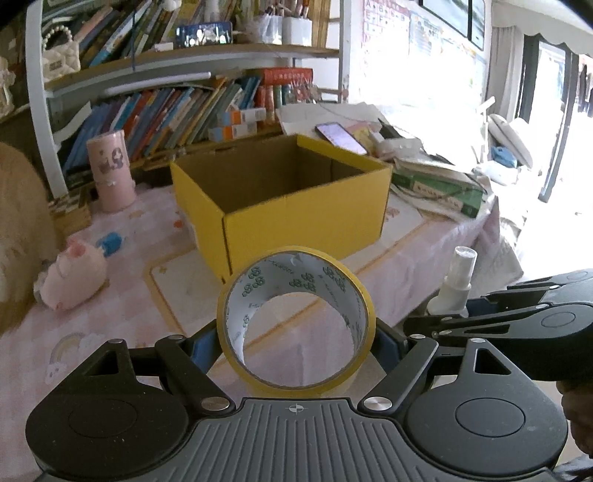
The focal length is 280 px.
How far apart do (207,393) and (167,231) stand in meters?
0.41

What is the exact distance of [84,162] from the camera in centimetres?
53.3

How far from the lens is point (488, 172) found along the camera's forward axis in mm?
1763

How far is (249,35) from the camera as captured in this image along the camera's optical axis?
1.898 feet

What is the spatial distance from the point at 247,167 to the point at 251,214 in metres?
0.23

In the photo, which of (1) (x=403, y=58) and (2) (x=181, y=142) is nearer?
(2) (x=181, y=142)

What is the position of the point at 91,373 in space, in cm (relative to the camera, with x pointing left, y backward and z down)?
(6.6, -6.4, 3.7)

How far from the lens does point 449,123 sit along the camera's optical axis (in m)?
1.75

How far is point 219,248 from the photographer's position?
269 mm

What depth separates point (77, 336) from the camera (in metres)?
0.24

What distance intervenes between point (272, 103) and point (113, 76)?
51.8cm

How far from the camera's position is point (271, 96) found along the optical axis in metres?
0.81

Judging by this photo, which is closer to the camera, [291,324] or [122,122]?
[291,324]

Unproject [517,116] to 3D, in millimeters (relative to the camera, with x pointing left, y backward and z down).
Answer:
(-2892, -2466, -1843)

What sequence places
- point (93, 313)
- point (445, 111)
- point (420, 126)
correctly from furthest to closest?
point (445, 111), point (420, 126), point (93, 313)

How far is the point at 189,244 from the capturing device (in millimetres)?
391

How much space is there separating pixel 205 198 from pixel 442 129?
6.699ft

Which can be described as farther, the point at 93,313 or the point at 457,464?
the point at 93,313

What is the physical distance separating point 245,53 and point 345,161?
1.898ft

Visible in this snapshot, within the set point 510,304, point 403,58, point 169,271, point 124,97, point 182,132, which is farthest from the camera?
point 403,58

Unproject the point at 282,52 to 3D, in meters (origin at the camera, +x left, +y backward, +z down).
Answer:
(0.049, -0.689, -0.627)

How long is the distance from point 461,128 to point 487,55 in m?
1.52

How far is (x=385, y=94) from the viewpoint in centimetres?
138.1
